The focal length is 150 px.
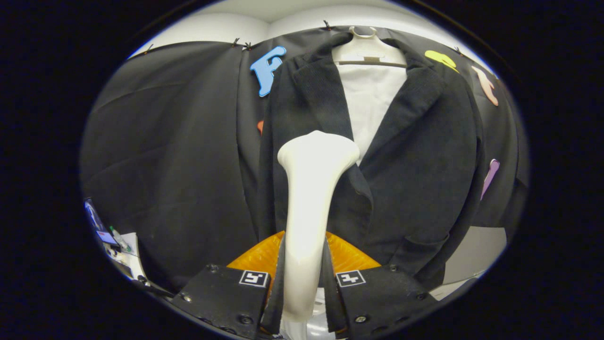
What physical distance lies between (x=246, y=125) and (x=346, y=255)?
833 millimetres

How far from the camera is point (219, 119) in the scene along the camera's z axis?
0.677 metres

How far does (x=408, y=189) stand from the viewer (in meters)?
0.177

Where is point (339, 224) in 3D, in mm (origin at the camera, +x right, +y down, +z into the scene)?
(54, 95, 225)

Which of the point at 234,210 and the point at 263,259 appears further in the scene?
the point at 234,210

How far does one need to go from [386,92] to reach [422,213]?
0.209 m

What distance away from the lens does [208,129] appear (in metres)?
0.641

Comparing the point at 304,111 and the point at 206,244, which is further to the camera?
the point at 206,244

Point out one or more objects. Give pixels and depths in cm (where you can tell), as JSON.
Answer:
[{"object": "white shirt", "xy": [370, 104], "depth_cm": 18.2}, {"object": "hanger", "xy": [369, 49]}]

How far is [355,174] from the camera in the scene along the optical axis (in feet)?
0.622

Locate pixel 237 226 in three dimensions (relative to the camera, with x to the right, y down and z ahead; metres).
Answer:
(-0.442, 0.405, 0.848)

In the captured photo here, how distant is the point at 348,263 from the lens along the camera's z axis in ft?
0.272

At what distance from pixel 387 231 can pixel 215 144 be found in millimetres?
827

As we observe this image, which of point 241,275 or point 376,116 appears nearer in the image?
point 241,275

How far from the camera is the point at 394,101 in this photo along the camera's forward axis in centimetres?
15.7

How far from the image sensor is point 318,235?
0.110 metres

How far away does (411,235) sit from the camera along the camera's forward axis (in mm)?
173

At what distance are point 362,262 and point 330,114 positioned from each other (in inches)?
7.57
